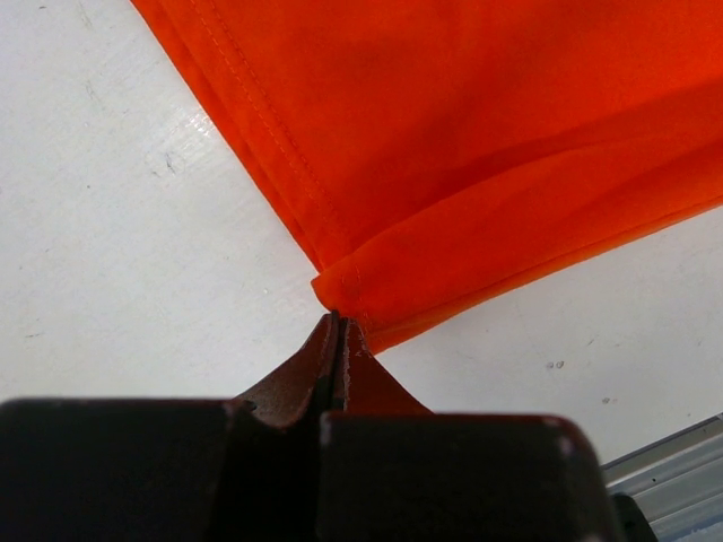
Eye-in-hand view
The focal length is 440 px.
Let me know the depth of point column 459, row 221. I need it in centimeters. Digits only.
18.7

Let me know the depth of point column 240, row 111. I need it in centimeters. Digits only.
17.9

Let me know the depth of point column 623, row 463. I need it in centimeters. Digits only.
26.2

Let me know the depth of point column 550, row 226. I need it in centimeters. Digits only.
18.5

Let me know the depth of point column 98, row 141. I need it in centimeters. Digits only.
18.5

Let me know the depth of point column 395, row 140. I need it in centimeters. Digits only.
18.3

